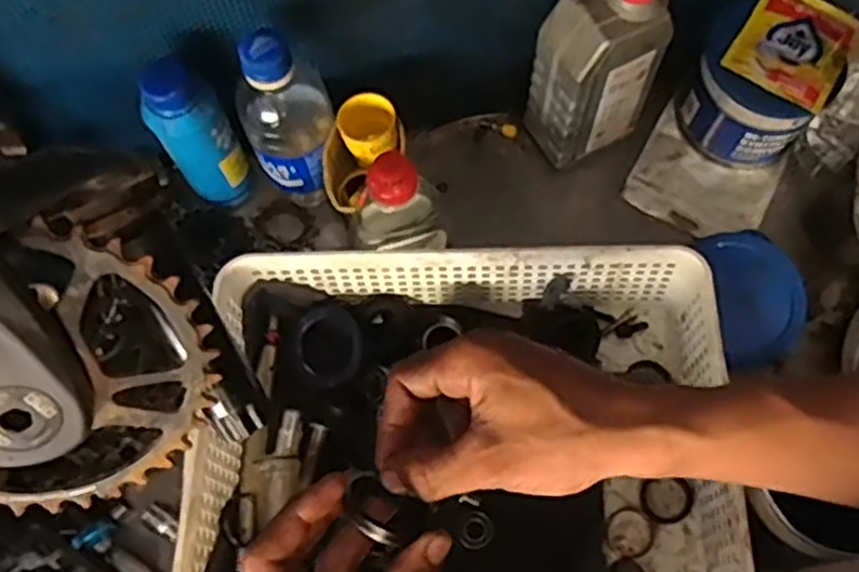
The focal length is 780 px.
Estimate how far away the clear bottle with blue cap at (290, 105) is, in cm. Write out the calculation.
Edges: (245, 34), (317, 203)
Actual span ≈ 12.9 cm
Span in the image = sqrt((317 - 245)^2 + (203 - 34)^2) = 184 px
Depth = focal length * actual span / span in the image = 780 * 12.9 / 184 = 54.7 cm
